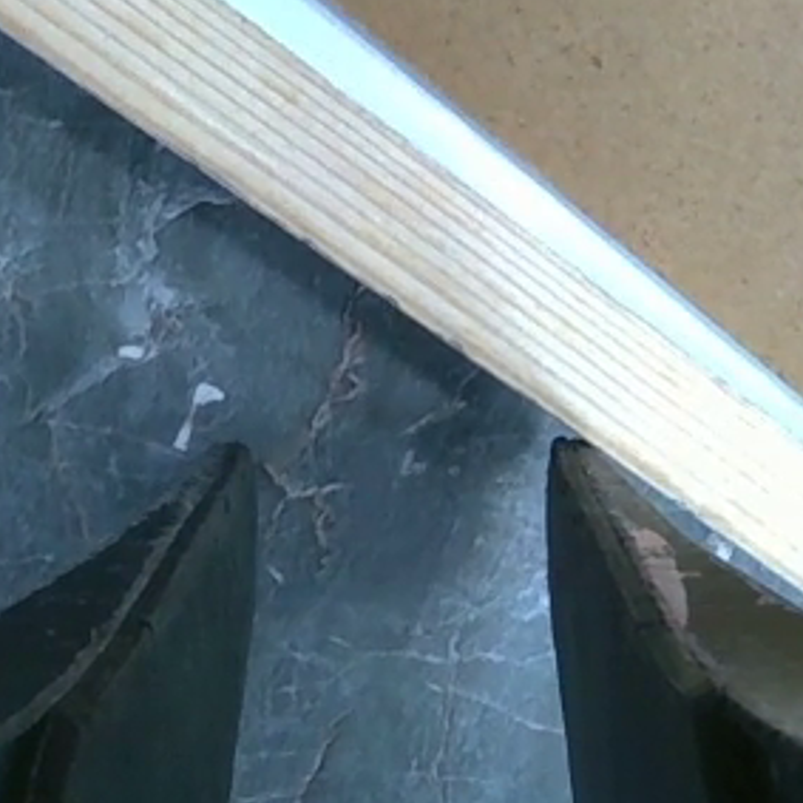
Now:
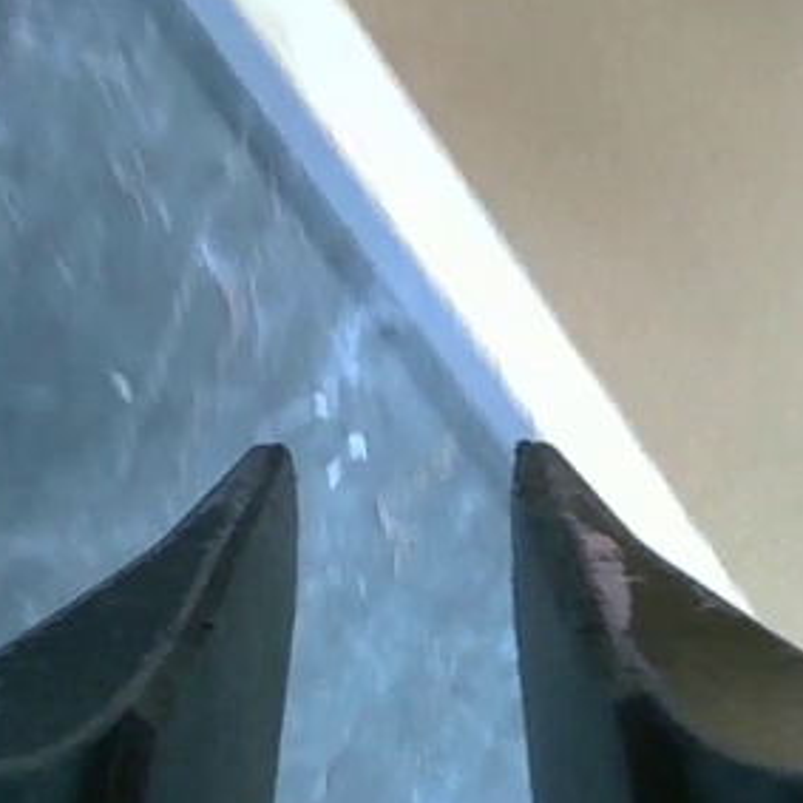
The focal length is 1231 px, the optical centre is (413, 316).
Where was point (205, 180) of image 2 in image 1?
out of view
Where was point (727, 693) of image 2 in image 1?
on the gripper
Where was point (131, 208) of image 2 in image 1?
out of view
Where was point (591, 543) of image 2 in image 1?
on the gripper
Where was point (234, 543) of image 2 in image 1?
on the gripper
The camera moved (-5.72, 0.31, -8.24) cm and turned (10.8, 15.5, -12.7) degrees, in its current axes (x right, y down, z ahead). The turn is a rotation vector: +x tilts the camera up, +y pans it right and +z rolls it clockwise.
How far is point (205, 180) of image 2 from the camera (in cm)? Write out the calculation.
Same point in image 1: out of view, so can't triangulate
Depth by eye ~ 19.6 cm
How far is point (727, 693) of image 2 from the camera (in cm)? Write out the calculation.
Same point in image 1: it moves with the camera, so can't triangulate
Depth by eye ~ 7.5 cm
